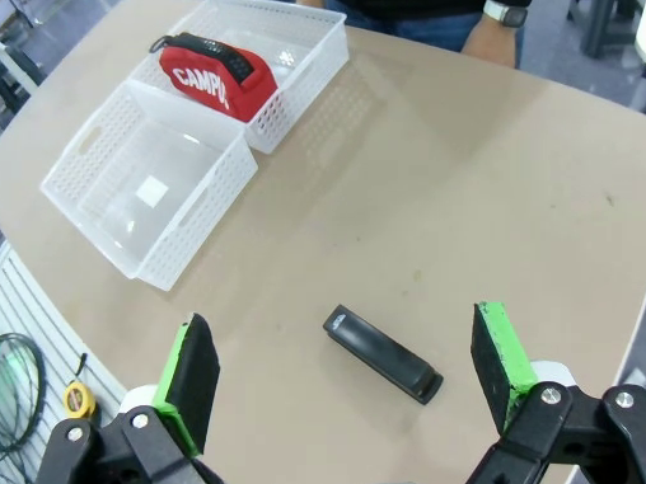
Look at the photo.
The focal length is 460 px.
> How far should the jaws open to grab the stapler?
3.3 cm
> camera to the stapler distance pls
38.9 cm
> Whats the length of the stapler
11.9 cm
